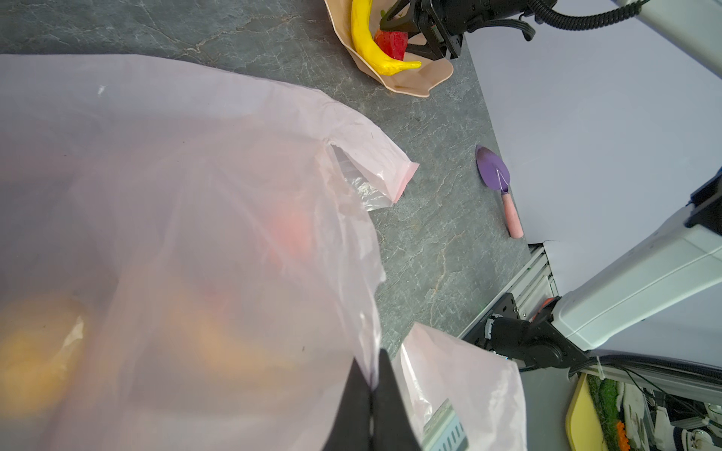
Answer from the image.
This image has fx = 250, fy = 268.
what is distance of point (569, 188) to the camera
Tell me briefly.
Around 57.3 centimeters.

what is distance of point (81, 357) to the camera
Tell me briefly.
Around 17.8 centimeters.

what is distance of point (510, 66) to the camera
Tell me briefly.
Around 57.0 centimeters.

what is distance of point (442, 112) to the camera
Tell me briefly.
Around 50.3 centimeters.

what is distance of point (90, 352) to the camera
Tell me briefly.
Around 18.2 centimeters.

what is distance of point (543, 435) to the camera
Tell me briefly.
Around 52.8 centimeters.

